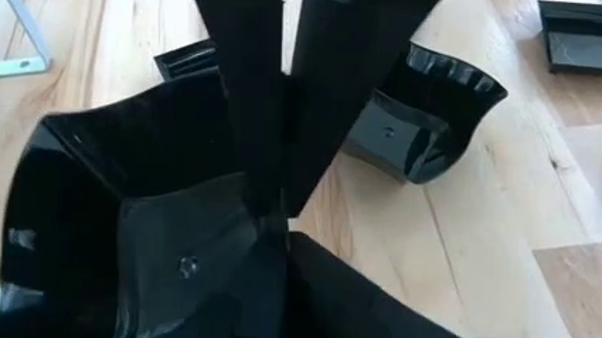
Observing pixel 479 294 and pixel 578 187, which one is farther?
pixel 578 187

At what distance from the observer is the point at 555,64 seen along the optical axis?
0.312 m

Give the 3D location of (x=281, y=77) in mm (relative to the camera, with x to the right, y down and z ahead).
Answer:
(-4, -18, 88)

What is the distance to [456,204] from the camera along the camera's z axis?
0.864 feet

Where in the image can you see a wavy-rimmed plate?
(128, 256)

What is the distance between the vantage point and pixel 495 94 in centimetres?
26.1

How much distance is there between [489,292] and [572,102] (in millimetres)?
146

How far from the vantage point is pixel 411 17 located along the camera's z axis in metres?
0.086

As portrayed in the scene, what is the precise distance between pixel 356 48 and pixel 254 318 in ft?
0.172

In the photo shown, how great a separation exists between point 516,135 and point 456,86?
0.052 m

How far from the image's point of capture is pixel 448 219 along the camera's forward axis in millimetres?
258

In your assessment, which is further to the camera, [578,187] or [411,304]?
[578,187]

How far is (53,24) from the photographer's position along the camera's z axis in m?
0.345

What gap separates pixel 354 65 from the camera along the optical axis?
0.295ft

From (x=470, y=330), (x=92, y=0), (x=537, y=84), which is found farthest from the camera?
(x=92, y=0)

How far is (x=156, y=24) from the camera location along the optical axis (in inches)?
13.60

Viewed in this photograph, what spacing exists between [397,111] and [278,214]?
0.198 meters

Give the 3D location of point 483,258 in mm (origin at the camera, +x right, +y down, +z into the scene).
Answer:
(92, 46, 246)
